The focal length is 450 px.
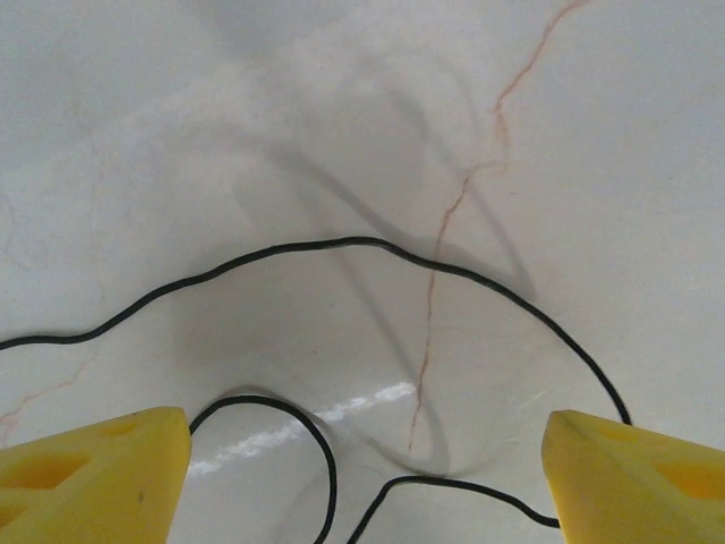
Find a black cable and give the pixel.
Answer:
(363,240)

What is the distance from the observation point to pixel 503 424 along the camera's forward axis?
4.45 inches

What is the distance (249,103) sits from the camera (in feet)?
0.303

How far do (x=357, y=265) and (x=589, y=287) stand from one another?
0.179ft

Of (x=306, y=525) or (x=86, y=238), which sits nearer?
(x=86, y=238)

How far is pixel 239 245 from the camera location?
10.0 cm

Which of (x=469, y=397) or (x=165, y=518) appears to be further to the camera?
(x=469, y=397)

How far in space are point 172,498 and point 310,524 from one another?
0.156 ft

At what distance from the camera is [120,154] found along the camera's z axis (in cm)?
9.5

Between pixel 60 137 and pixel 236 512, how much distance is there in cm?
10.2

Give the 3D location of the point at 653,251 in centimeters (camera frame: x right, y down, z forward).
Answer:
(6.7, -0.5, 10.1)

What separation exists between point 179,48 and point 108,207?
0.037 m

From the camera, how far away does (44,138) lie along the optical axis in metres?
0.093

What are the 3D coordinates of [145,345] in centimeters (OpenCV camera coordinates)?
(-5.1, 1.8, 10.6)

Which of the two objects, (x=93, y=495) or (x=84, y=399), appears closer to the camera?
(x=93, y=495)

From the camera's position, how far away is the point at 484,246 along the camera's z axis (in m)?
0.101

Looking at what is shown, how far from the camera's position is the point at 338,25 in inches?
3.49

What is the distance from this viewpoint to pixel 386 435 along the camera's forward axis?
0.114m
